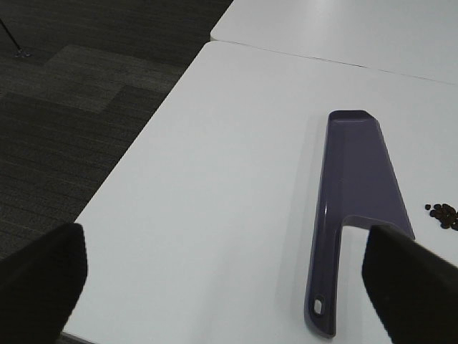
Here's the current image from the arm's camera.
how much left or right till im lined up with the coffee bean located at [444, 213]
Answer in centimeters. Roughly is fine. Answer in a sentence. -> The side offset from the fingertips to the coffee bean located at [444, 213] works out to 27 cm to the right.
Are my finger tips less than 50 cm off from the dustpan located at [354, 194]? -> Yes.
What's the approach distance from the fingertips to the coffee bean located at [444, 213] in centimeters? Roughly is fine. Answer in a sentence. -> The forward offset of the coffee bean located at [444, 213] from the gripper's fingertips along the gripper's pointing direction is 28 cm.
